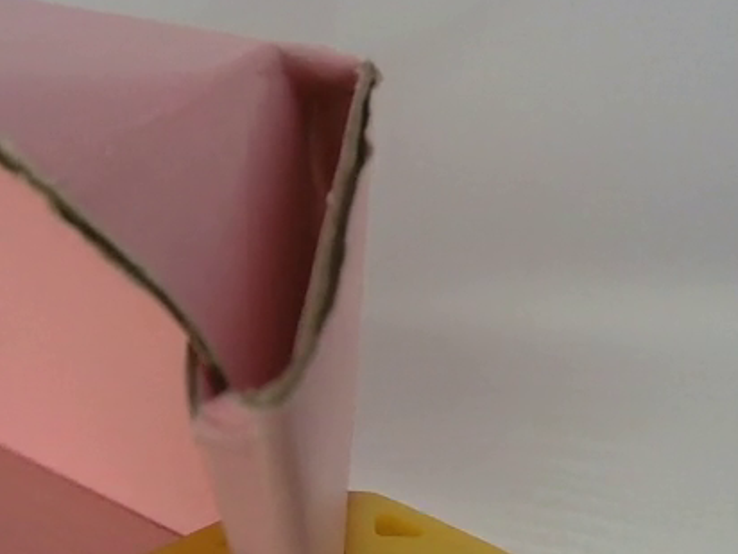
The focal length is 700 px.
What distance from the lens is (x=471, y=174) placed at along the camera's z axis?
257 mm

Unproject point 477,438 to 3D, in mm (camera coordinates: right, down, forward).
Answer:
(36, 54, 239)

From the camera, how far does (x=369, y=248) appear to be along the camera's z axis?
26.1 centimetres

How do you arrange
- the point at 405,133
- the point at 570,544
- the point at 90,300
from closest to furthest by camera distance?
the point at 90,300 < the point at 570,544 < the point at 405,133

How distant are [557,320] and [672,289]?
0.037 m

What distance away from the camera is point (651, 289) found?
235 millimetres

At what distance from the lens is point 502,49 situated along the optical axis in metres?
0.264

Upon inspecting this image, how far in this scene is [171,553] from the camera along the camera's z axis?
7.5 cm

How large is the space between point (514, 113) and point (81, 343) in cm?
19.5

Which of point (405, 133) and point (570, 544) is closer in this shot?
point (570, 544)

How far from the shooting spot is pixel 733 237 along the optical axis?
0.232 metres

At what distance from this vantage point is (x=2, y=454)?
0.394 feet

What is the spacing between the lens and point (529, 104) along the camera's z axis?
257mm

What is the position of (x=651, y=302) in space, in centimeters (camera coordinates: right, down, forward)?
(9.1, 0.8, 23.4)

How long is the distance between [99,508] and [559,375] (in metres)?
0.162

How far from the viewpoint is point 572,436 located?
0.232 m

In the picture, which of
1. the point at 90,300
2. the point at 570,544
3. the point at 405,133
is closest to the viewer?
the point at 90,300

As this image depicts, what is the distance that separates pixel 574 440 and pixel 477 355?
4.1cm

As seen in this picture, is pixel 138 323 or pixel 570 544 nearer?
pixel 138 323

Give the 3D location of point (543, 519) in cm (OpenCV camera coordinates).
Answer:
(5.5, 7.7, 22.9)

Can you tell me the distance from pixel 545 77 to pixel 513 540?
6.30 inches

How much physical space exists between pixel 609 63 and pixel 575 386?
11.4 cm

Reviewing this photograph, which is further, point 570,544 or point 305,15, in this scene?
point 305,15
